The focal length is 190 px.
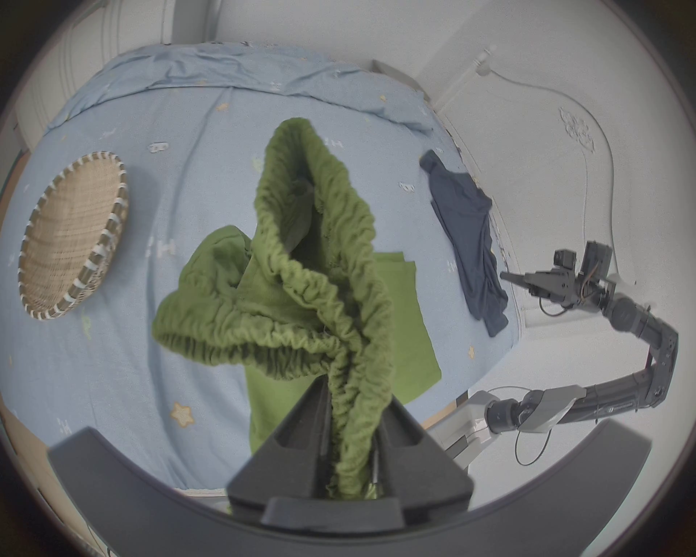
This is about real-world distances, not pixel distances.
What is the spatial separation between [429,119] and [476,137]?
0.330 metres

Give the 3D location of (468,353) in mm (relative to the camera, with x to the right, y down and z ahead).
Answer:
(318, 195, 422)

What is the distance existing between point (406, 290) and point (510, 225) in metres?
0.706

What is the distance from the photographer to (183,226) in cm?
23.1

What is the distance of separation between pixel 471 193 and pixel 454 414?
822mm

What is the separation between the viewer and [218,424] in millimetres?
188

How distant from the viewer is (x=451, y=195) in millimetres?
565

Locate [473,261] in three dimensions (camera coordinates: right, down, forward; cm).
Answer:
(38.8, -5.4, 51.4)

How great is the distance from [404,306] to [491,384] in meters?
0.826

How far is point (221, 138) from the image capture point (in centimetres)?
29.0

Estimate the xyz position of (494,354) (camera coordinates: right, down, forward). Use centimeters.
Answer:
(46.5, 23.8, 47.6)

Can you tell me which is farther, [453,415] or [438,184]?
[438,184]

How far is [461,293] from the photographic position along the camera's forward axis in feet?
1.521

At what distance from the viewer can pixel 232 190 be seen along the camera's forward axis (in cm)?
28.0

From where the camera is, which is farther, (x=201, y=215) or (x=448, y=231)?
(x=448, y=231)

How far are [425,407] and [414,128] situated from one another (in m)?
0.931

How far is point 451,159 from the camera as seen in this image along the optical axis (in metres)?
0.695

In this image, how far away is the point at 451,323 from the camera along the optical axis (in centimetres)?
42.1

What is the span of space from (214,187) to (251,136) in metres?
0.161

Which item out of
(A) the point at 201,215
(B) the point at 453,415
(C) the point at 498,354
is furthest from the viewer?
(C) the point at 498,354

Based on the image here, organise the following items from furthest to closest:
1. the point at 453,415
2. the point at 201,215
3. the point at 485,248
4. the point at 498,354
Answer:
the point at 485,248 > the point at 498,354 > the point at 453,415 > the point at 201,215

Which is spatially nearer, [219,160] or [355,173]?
[219,160]

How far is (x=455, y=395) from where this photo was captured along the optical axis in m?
0.371
